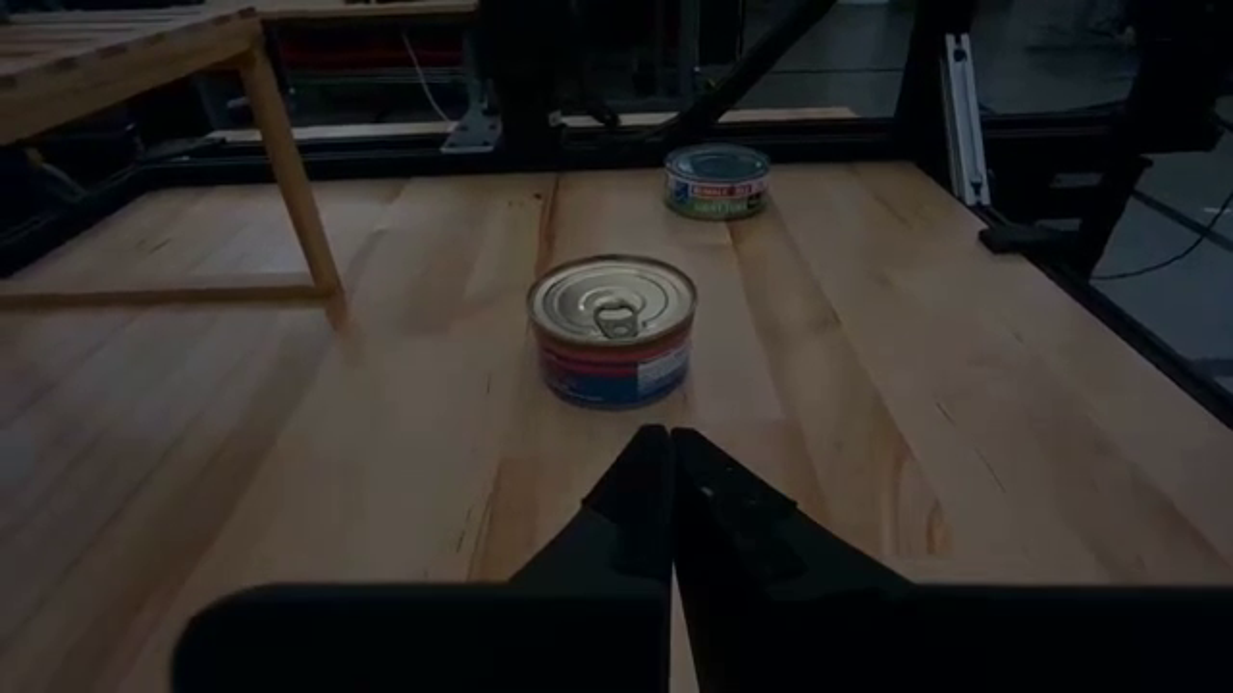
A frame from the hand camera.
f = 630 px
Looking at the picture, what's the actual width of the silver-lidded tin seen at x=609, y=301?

Best guess: 7.4 cm.

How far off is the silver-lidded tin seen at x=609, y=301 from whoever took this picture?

It's 30.8 cm away.

